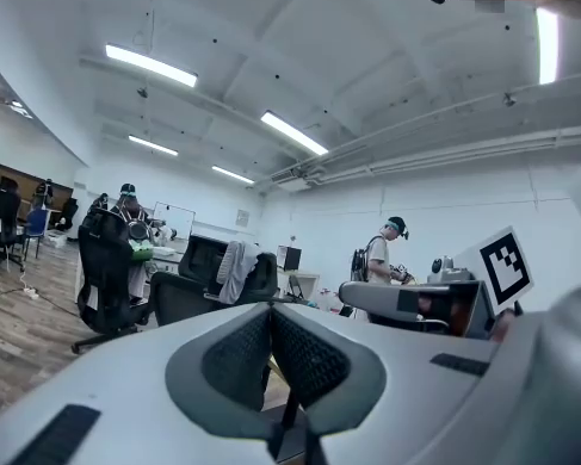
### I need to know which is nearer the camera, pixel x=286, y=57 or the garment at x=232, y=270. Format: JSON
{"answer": "garment at x=232, y=270"}

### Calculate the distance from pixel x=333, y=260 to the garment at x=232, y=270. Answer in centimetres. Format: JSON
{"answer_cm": 366.4}

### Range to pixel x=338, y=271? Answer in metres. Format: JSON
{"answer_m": 3.759}

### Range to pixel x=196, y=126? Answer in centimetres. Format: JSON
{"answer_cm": 348.8}

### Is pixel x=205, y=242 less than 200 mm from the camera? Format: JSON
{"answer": false}

